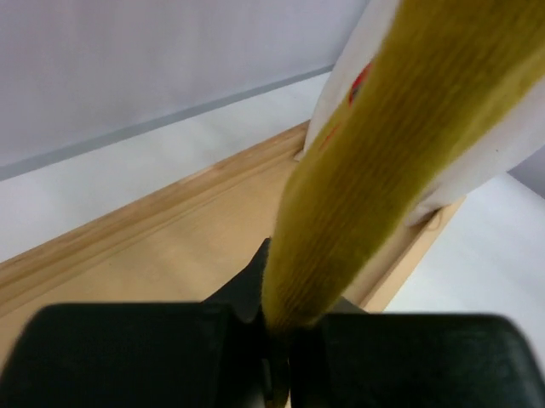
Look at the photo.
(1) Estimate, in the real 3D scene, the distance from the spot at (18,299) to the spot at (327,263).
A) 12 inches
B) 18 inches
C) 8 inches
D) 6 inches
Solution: A
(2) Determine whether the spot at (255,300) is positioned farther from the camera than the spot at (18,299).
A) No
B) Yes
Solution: A
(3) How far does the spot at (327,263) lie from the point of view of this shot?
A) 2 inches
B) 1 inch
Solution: A
